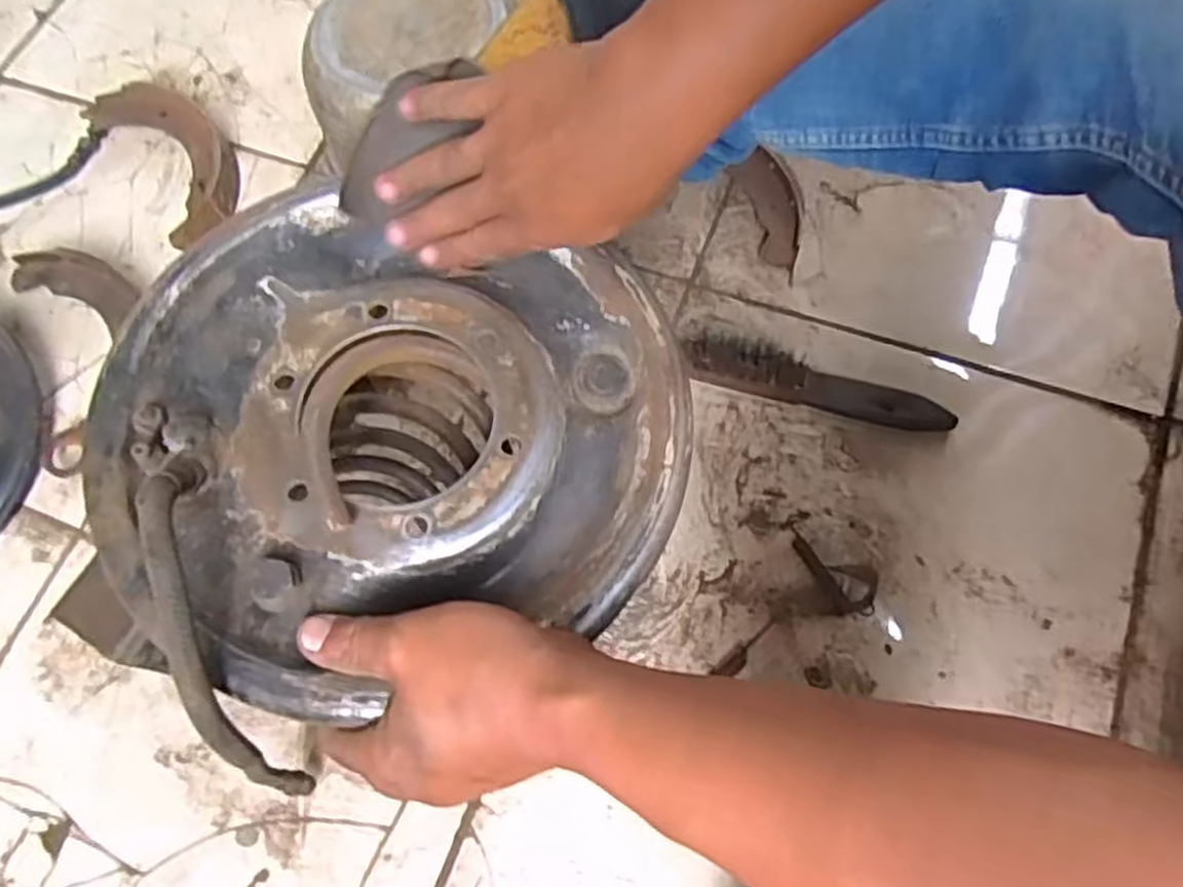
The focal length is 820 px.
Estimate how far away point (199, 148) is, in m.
0.802
